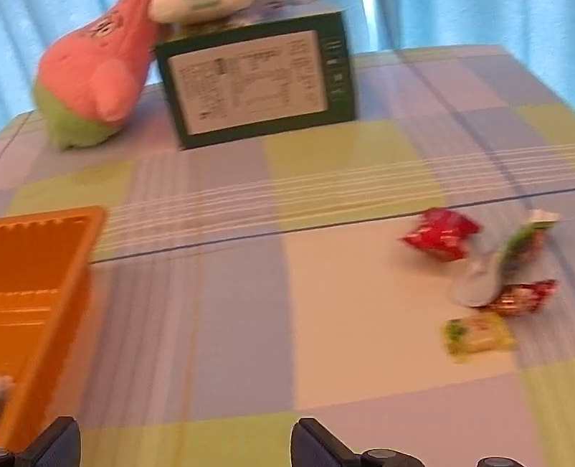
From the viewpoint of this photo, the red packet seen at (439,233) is 389 millimetres away.
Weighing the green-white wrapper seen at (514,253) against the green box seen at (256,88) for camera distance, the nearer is the green-white wrapper.
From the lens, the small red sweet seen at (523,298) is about 335 millimetres away.
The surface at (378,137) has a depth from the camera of 565 millimetres.
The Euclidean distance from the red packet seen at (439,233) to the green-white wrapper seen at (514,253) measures 59 millimetres.
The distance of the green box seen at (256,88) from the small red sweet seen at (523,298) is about 356 millimetres.
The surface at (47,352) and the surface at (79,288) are 87 millimetres apart.
